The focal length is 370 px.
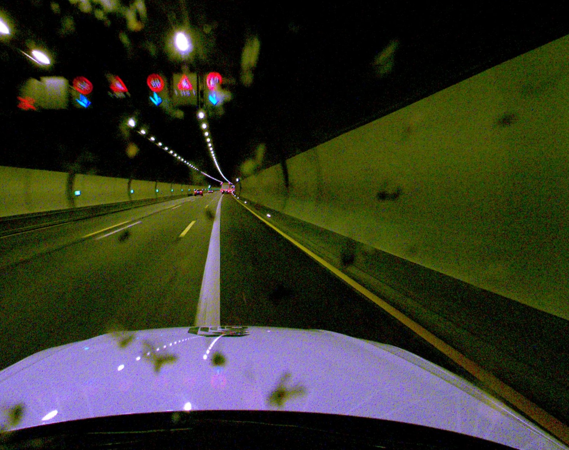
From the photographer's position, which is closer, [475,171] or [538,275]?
[538,275]

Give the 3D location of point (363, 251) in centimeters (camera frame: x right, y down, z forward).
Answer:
(161, 54, 850)

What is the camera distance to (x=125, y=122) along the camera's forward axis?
29232 millimetres

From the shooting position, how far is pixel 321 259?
821 cm

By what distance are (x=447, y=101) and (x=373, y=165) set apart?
3.38 meters

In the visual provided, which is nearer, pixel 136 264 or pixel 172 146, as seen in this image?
pixel 136 264

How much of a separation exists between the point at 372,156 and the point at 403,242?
105 inches

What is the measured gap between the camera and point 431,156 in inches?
286

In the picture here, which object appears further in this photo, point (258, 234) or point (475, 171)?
point (258, 234)

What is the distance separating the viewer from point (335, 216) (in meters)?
12.3

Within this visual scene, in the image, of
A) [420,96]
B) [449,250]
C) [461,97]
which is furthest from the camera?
[420,96]

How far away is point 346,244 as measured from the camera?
9.56 m

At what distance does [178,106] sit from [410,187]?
11.7 meters

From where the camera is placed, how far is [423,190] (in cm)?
760

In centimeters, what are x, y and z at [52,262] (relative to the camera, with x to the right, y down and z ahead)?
(-503, 83, 728)

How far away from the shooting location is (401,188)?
8416 mm

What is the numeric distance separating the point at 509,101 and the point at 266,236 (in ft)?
25.5

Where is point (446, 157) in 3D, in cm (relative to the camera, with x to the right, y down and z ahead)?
(266, -117, 685)

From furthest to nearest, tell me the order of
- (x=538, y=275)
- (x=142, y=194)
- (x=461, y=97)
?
(x=142, y=194), (x=461, y=97), (x=538, y=275)

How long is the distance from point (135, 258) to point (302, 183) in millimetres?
10915

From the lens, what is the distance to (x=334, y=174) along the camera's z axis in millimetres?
12852

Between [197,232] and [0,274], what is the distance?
24.0ft

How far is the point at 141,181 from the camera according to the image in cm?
5453
